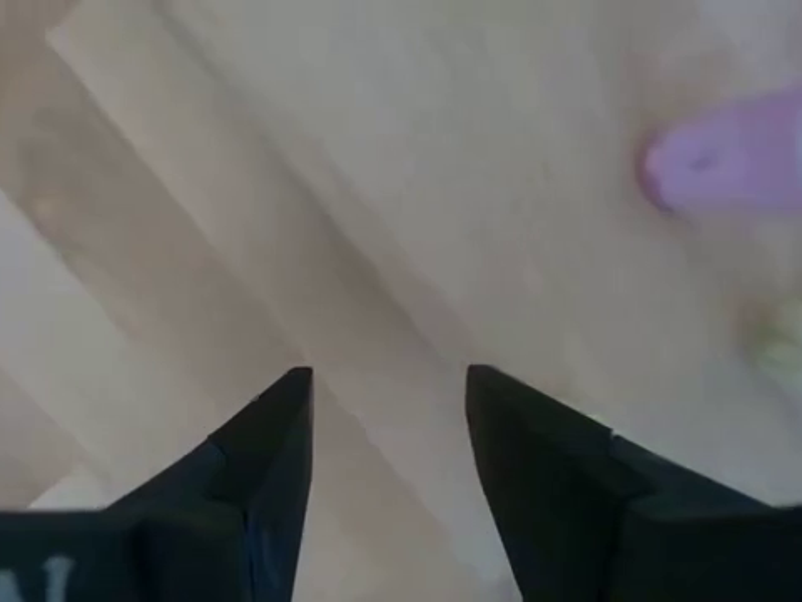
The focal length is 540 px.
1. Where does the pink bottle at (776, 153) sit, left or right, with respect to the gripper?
Right
